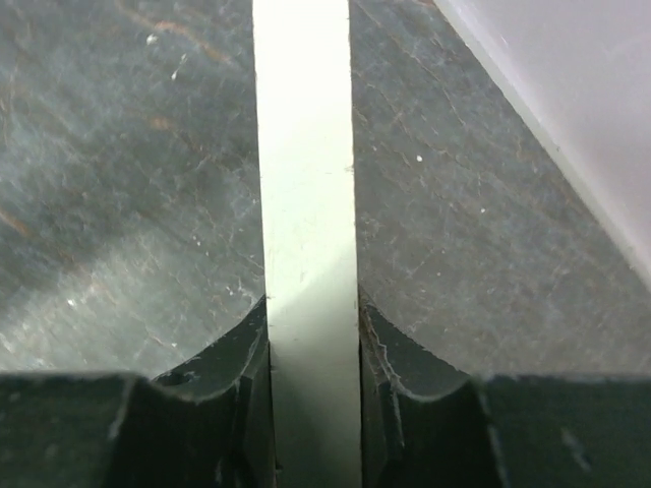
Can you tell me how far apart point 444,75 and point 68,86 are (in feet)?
1.39

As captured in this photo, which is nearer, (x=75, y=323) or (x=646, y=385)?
(x=646, y=385)

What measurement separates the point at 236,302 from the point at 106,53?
0.30 m

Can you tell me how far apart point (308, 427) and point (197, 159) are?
414 mm

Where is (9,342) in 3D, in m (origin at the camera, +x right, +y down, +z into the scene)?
(-0.295, 0.092, 0.404)

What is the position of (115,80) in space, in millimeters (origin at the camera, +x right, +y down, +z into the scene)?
(-221, -172, 458)

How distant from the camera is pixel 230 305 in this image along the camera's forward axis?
0.45 m

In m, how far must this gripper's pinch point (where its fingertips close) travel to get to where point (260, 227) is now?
0.33

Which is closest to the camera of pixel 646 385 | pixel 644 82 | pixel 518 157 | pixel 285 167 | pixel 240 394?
pixel 646 385

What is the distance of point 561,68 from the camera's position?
50.5cm

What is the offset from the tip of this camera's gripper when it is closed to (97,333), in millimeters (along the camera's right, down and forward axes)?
(-218, 70, 271)

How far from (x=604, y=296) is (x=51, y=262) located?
0.62 metres

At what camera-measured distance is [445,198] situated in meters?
0.52

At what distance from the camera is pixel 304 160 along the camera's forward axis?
91 mm

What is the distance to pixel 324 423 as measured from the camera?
0.307 ft

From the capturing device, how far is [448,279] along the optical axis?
1.645 feet

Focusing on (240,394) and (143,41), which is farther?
(143,41)

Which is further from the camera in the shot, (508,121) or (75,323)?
(508,121)

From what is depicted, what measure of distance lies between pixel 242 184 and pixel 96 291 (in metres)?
0.18

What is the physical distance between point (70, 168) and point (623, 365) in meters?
0.66

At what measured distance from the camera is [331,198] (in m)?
0.09

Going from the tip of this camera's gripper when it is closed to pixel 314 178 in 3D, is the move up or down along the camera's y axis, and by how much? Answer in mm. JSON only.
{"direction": "up", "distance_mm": 31}

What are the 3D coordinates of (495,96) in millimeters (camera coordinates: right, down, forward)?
(213, -185, 550)

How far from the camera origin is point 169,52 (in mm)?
474

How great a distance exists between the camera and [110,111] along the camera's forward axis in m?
0.45

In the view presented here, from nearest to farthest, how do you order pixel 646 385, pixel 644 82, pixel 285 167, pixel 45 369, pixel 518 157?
pixel 646 385, pixel 285 167, pixel 45 369, pixel 644 82, pixel 518 157

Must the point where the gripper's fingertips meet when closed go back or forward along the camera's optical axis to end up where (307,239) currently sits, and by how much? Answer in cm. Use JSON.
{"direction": "back", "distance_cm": 5.7}
